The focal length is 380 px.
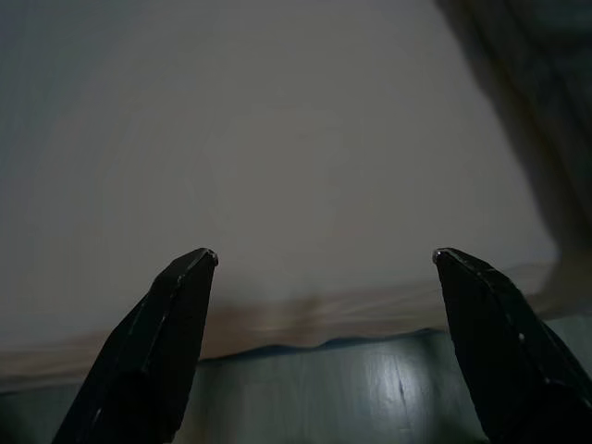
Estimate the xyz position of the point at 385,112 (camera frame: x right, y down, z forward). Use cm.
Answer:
(8.6, -10.9, 37.5)

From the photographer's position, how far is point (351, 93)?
0.390 meters

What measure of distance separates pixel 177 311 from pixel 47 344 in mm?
337

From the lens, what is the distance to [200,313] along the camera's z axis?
0.097 m

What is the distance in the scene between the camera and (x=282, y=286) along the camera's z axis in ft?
1.035

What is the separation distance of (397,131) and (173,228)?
0.752 ft

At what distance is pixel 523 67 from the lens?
321mm

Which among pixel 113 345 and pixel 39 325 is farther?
pixel 39 325

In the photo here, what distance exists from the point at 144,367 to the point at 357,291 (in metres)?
0.268

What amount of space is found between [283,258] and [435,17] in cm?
33.6

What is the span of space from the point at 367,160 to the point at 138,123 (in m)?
0.248

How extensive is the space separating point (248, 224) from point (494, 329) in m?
0.271

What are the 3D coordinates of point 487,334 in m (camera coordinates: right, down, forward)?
(0.041, 0.025, 0.082)

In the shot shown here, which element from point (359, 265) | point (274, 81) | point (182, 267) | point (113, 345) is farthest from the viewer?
point (274, 81)

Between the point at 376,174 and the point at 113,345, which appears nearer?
the point at 113,345

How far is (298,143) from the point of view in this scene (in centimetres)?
36.7

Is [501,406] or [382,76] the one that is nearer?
[501,406]

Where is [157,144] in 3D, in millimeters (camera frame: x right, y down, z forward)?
(-146, -79, 389)

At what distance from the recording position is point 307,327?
0.342 m

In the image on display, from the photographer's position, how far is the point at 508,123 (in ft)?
1.174

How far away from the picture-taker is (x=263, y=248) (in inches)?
12.76

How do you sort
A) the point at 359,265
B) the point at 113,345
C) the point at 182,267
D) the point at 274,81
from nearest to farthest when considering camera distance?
the point at 113,345, the point at 182,267, the point at 359,265, the point at 274,81

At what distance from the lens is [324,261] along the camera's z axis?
1.039 feet
